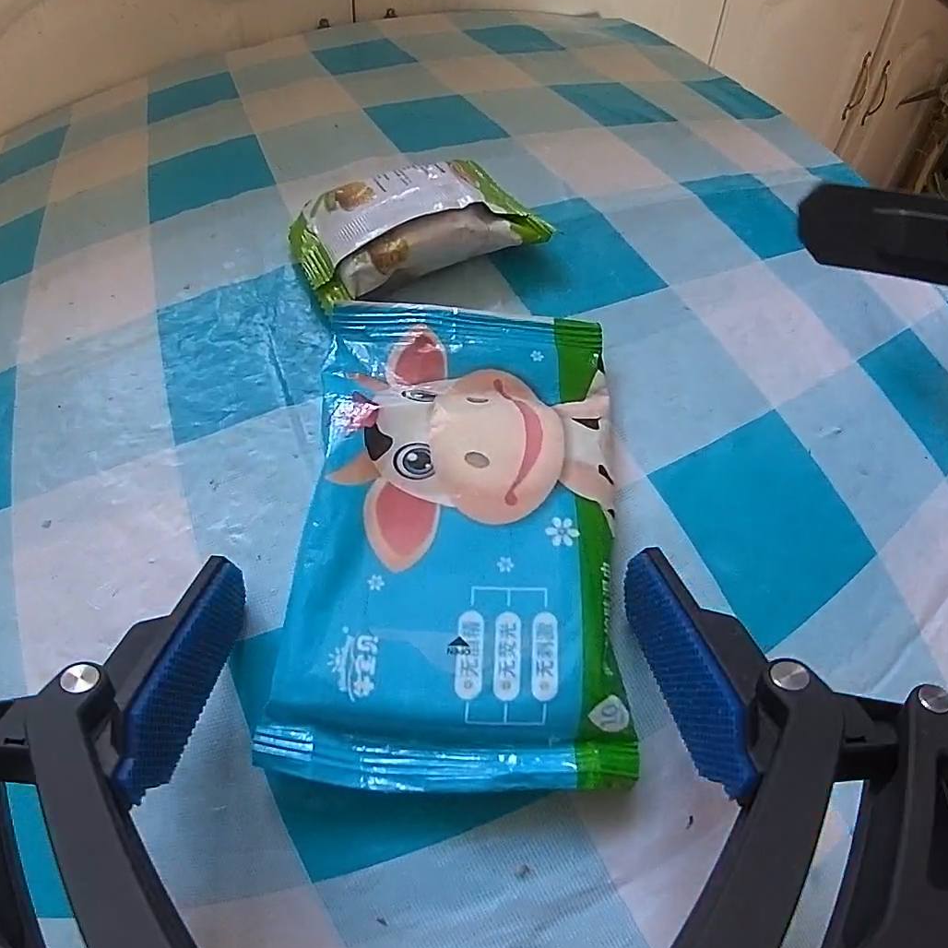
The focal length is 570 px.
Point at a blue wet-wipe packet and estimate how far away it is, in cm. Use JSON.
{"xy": [444, 655], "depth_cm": 10.1}
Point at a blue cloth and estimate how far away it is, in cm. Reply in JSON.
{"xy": [70, 393], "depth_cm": 15.1}
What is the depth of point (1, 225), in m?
0.210
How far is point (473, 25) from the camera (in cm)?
34.8
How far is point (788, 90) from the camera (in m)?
0.558
